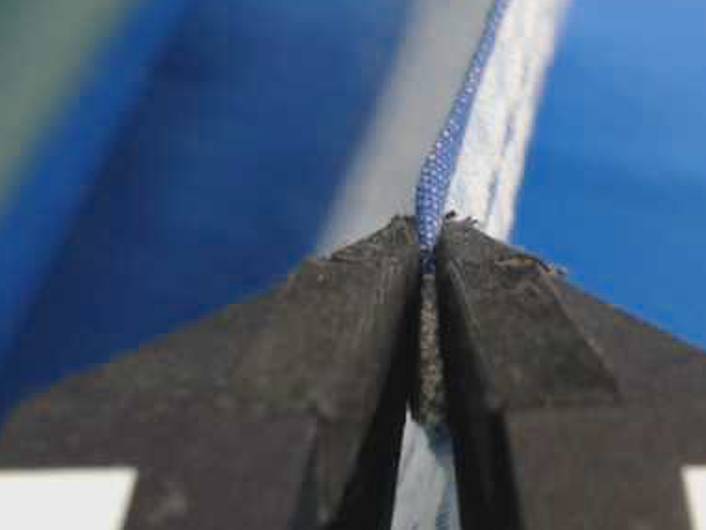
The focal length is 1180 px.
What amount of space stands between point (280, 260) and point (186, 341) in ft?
1.08

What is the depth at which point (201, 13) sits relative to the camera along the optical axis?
0.53 m

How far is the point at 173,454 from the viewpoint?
0.298ft

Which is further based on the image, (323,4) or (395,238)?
(323,4)

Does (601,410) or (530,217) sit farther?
(530,217)

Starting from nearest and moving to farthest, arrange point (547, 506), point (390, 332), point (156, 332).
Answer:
1. point (547, 506)
2. point (390, 332)
3. point (156, 332)

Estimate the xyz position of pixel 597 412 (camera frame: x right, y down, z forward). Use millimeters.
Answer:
(19, 12, 92)

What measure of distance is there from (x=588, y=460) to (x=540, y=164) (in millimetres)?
365

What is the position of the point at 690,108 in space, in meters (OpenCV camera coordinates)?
(0.132, -0.061, 0.453)

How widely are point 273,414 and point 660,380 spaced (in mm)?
32

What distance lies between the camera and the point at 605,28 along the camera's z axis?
1.604 ft

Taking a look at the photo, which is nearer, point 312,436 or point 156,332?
point 312,436

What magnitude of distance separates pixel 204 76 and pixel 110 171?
0.06m

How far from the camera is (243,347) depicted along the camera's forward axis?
108 mm

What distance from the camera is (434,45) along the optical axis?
499mm

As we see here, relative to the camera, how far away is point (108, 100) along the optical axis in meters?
0.50

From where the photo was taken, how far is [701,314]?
1.285ft

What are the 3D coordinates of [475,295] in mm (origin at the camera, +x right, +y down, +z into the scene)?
(13, 3, 123)

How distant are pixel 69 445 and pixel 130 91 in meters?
0.43

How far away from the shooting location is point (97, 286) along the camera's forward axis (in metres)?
0.44

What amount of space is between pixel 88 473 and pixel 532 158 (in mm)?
376

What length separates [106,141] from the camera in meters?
0.49

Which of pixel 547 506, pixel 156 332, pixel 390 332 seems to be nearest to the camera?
pixel 547 506
